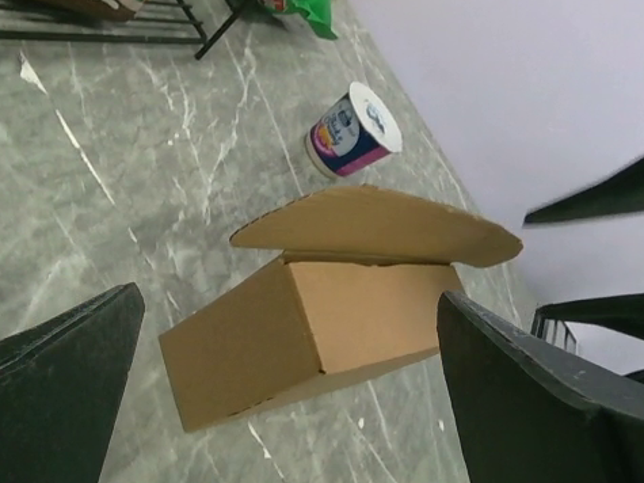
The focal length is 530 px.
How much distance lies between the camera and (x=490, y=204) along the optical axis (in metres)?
0.827

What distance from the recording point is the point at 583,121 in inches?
29.16

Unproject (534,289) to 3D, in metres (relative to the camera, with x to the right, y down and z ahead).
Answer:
(0.335, 0.076, 0.845)

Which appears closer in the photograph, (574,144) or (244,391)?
(244,391)

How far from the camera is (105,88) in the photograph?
1.059 feet

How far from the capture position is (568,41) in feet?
2.361

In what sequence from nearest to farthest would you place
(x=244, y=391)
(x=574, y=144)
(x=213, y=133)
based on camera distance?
(x=244, y=391) < (x=213, y=133) < (x=574, y=144)

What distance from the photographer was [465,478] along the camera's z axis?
429mm

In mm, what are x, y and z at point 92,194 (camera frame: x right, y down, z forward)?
(-123, -25, 280)

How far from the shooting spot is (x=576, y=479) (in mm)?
73

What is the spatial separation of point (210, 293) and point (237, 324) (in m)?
0.079

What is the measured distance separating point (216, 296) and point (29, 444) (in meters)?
0.224

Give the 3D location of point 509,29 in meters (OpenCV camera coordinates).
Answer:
(0.262, -0.298, 0.746)

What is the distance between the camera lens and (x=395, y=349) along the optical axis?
0.850 feet

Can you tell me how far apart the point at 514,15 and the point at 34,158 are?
687mm

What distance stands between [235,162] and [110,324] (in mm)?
276

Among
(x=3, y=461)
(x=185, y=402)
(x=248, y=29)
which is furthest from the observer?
(x=248, y=29)

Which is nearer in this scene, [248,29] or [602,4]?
[248,29]

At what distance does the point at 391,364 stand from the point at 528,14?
0.637 metres

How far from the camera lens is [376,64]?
0.751m

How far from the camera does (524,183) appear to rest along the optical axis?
798 mm

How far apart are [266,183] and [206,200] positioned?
71 mm

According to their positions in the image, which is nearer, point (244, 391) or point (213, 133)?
point (244, 391)
